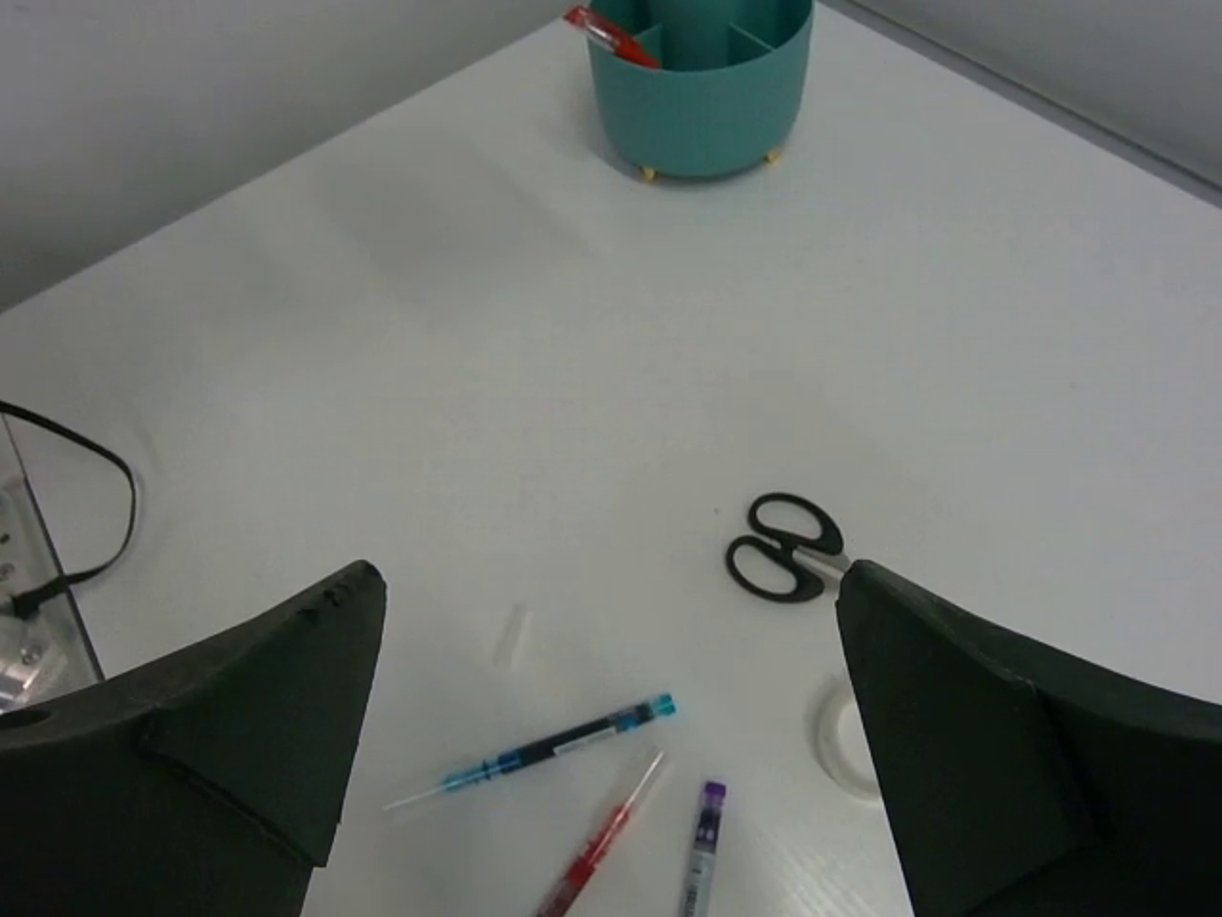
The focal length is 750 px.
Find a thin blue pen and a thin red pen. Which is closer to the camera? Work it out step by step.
Thin blue pen: pixel (556, 751), depth ~ 34.1 cm
Thin red pen: pixel (611, 31), depth ~ 45.9 cm
Comparison: 34.1 < 45.9
Closer: thin blue pen
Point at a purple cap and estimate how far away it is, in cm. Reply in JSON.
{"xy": [705, 837], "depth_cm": 31.6}
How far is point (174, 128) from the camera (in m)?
0.600
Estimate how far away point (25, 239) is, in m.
0.588
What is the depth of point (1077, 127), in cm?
55.6
